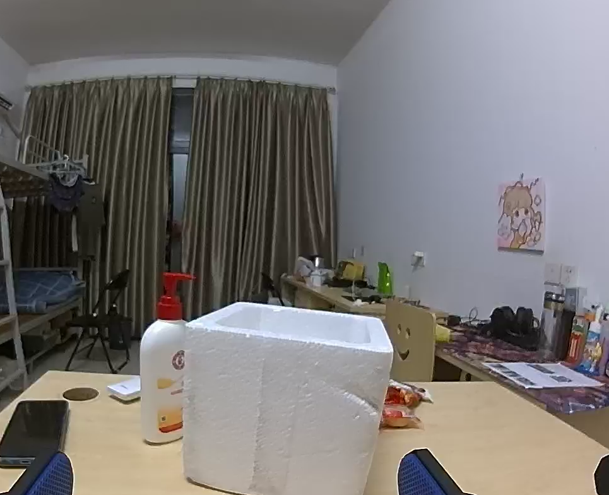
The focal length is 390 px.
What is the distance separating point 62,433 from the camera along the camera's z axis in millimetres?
341

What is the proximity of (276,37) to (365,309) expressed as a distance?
297.2cm

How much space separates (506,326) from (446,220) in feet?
2.971

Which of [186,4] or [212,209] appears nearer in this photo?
[186,4]

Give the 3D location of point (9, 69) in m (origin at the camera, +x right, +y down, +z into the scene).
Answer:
(-2.795, -2.073, 2.852)

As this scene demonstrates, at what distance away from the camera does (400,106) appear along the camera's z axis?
2.690 meters

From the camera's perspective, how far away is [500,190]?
164.8cm

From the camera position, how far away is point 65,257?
10.928 feet

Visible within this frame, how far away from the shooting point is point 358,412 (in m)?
0.293

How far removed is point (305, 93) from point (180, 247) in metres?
2.114

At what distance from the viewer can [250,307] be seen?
43.9 centimetres

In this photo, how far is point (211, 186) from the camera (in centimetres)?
369.6

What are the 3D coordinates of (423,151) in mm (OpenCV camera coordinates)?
(770, -638, 2374)

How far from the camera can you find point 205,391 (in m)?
0.308

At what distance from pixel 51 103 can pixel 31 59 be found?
2.173 feet

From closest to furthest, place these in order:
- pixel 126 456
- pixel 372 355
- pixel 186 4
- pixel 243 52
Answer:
pixel 372 355 < pixel 126 456 < pixel 186 4 < pixel 243 52

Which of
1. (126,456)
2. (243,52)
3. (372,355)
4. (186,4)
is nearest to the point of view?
(372,355)

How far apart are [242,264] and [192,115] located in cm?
162.4

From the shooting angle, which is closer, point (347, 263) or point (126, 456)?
point (126, 456)

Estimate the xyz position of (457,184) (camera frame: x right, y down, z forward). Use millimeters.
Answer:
(836, -376, 2003)

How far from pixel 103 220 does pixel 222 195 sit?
118.2cm

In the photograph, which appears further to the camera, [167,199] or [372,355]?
[167,199]

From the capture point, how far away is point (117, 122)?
137.31 inches
